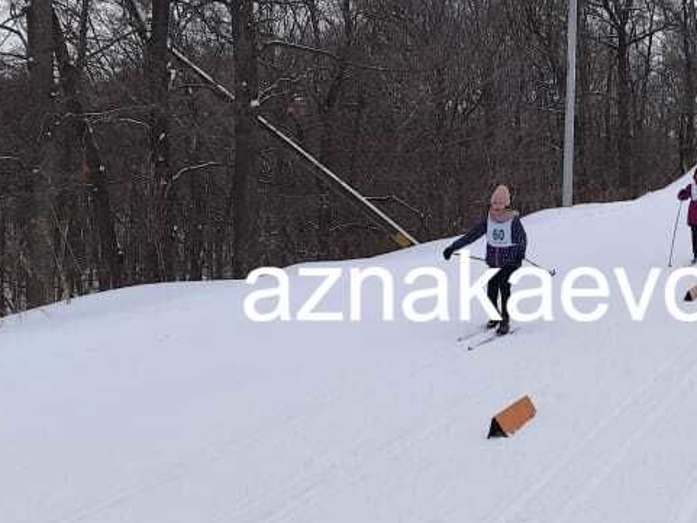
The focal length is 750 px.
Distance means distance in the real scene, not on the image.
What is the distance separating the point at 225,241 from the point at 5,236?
48.0 feet

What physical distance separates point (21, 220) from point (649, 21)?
119 feet

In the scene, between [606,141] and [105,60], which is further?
[606,141]

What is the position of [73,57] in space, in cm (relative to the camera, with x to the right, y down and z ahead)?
(-622, -487, 1889)

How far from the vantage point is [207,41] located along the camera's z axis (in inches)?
1015

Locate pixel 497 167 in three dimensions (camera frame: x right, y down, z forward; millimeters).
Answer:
(5746, -3600, 28175)

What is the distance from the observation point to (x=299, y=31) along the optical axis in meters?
28.9

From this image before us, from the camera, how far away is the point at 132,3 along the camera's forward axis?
17988 millimetres

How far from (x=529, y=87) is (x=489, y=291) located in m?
32.1

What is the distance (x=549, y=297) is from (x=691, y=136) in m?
43.6

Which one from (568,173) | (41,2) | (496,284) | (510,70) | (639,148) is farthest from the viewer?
(639,148)

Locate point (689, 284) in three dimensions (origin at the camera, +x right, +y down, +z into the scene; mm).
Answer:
(5031, 389, 10477)

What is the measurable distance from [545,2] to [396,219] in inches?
869

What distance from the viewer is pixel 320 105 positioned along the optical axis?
27346mm

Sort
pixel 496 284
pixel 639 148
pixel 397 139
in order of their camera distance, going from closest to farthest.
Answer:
pixel 496 284 → pixel 397 139 → pixel 639 148

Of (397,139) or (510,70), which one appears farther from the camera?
(510,70)

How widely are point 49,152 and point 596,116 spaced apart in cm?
3806

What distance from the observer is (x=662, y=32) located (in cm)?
4407

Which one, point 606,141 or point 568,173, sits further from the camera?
point 606,141

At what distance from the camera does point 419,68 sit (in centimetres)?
2661

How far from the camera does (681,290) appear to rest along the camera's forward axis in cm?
1020

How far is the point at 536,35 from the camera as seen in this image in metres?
41.1

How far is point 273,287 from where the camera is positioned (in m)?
12.0
